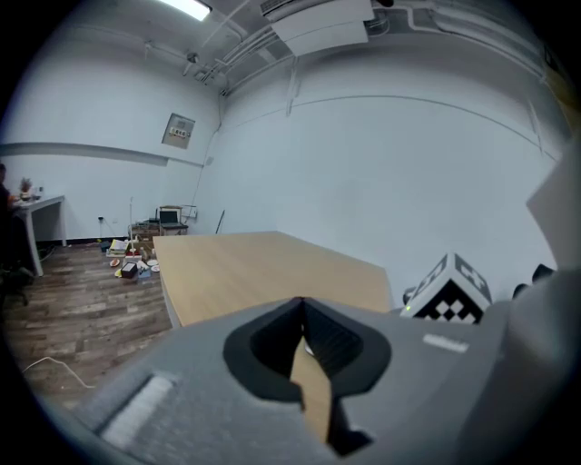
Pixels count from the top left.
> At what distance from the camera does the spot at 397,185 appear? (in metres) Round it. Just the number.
0.75
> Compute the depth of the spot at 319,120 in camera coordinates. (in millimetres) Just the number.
1028
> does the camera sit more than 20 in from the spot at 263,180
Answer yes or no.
yes
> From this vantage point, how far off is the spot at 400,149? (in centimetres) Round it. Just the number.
72
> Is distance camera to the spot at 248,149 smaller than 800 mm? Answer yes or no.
no
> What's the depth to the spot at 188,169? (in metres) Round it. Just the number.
1.89
